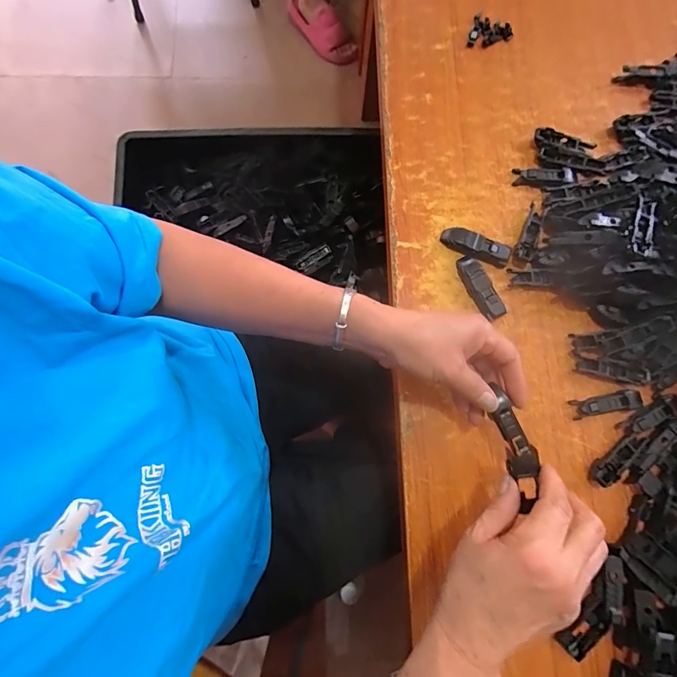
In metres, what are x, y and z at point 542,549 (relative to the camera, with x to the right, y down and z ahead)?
(0.131, 0.136, 0.255)

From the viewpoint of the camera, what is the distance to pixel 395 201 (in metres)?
0.440

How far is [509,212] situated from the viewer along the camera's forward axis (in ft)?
1.463

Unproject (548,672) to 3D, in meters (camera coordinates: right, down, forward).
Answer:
(0.190, 0.302, 0.359)

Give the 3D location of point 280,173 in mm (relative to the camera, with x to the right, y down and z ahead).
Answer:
(-118, -336, 805)

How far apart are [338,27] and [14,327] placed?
129.3cm

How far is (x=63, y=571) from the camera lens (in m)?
0.214

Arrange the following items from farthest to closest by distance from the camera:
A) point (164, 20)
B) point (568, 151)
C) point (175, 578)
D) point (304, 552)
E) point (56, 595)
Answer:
point (164, 20), point (304, 552), point (568, 151), point (175, 578), point (56, 595)

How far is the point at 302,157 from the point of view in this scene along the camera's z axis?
2.632 feet

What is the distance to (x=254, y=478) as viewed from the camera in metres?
0.379

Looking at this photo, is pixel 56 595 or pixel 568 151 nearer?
pixel 56 595

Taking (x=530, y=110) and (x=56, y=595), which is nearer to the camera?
(x=56, y=595)

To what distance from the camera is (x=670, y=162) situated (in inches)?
16.95

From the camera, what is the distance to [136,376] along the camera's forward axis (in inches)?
11.30

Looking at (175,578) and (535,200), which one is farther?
(535,200)

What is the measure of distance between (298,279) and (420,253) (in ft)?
0.537

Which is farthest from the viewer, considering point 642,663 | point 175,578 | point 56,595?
point 642,663

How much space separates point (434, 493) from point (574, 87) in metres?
0.503

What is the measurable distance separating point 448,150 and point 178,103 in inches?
42.56

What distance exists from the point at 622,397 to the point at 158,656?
1.456 feet

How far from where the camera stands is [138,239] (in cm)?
30.4

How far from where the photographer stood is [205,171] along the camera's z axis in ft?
2.621

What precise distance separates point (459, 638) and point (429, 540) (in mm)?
119
